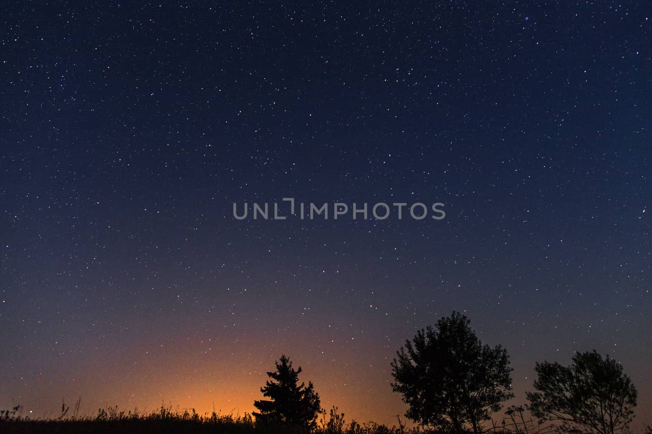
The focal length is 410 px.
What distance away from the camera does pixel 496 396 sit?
3056cm

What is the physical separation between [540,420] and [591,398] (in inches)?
172

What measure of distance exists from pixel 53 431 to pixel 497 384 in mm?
29097

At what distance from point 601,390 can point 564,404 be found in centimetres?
300

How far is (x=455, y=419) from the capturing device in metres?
29.9

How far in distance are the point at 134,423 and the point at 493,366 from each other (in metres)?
27.3

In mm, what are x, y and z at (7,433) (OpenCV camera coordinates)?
(-7539, 5117, 10128)

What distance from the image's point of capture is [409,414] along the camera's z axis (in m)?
31.6

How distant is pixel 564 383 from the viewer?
32924 millimetres

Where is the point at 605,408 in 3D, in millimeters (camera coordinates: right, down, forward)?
(21160, 14392, 30968)

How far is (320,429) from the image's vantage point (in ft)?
42.0

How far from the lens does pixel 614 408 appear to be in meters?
30.9

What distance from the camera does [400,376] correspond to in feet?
108

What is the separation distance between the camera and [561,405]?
32.2 metres

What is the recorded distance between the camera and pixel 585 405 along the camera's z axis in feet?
103

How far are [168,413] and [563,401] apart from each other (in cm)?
3133

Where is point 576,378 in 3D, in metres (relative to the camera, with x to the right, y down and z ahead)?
(20.07, 12.81, 32.73)
